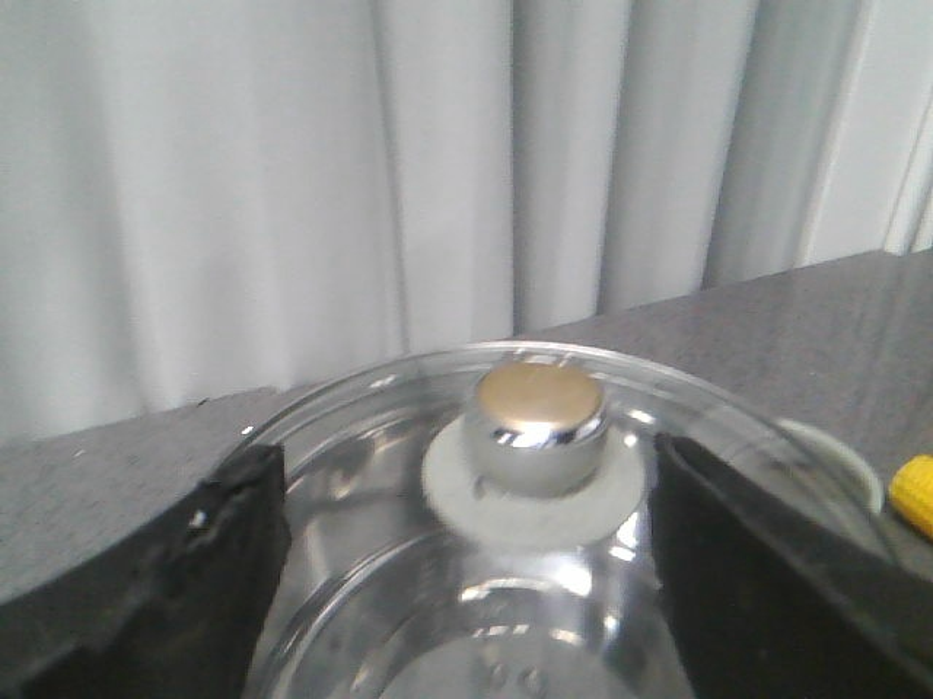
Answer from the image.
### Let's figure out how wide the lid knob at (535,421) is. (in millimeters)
40

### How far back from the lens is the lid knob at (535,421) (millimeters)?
199

